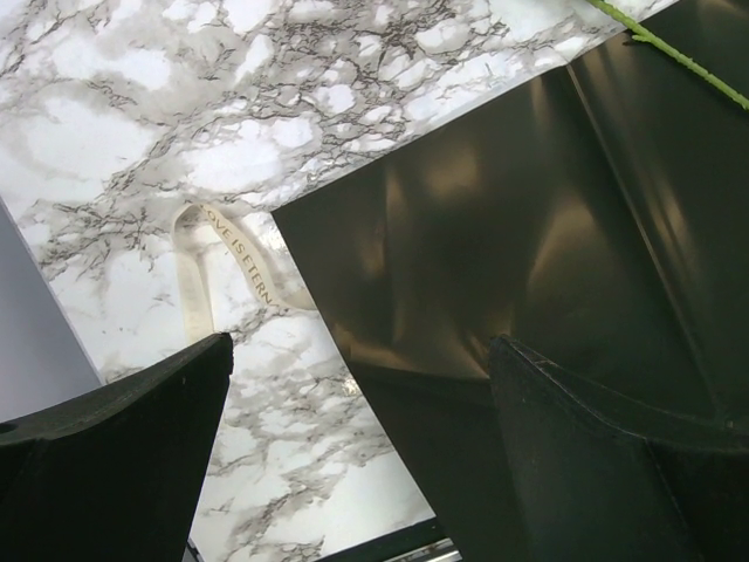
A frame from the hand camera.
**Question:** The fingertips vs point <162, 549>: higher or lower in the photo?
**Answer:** higher

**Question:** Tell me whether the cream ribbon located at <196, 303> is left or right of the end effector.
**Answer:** left

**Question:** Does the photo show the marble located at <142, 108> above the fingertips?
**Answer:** yes

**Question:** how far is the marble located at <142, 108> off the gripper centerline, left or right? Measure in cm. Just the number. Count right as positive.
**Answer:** -18.3

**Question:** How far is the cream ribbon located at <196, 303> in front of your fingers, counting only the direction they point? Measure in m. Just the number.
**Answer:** 0.156

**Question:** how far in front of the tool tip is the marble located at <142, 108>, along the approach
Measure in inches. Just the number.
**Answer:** 10.4

